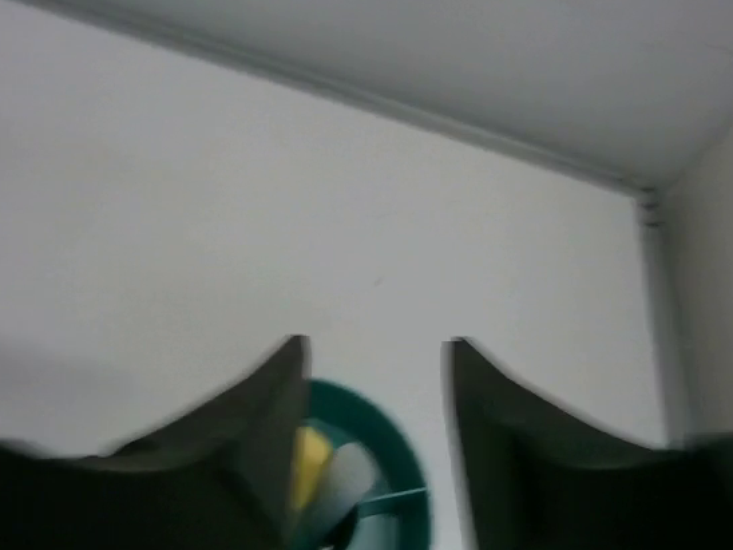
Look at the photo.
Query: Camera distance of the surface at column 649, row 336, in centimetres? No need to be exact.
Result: 50 centimetres.
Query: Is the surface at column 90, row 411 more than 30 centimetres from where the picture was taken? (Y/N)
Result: Y.
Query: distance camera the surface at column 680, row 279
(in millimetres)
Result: 587 millimetres.
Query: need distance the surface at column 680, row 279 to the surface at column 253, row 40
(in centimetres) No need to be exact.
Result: 57 centimetres.
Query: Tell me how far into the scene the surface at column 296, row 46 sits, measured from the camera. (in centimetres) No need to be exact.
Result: 62 centimetres.
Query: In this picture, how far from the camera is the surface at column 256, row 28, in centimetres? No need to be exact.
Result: 61 centimetres.
